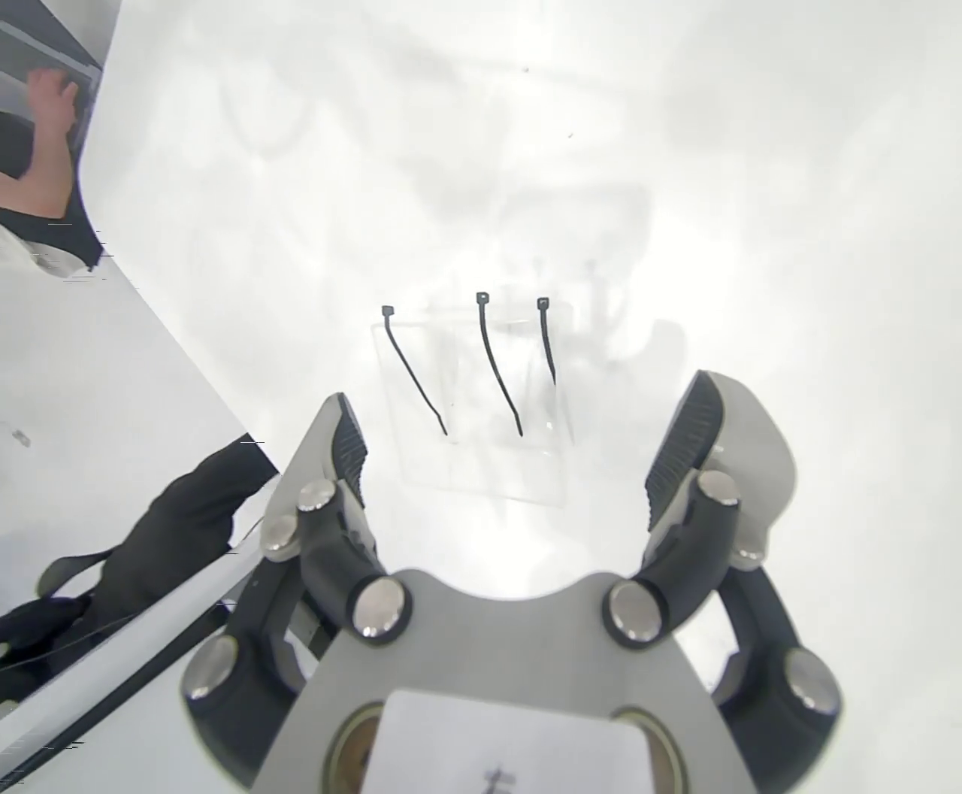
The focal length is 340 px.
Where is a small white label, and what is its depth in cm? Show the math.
Pixel: (436, 743)
Endpoints: (375, 741), (646, 741)
Size in the image = 646 − 375 = 271 px
Physical size ≈ 3.7 cm
Distance = focal length × physical size ÷ size in the image = 340 × 3.7 ÷ 271 = 4.6 cm
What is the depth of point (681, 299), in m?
0.156
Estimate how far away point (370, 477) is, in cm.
26.2
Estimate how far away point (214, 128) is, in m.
0.207
